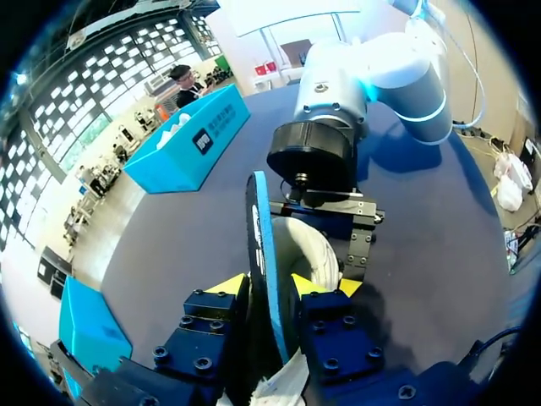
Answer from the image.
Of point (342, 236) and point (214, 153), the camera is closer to point (342, 236).
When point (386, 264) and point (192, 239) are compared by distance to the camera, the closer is point (386, 264).
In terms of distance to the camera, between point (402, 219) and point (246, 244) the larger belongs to point (246, 244).
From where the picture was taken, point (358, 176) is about 26.4 centimeters away.
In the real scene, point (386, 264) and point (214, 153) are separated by 44.8 centimeters, point to point.
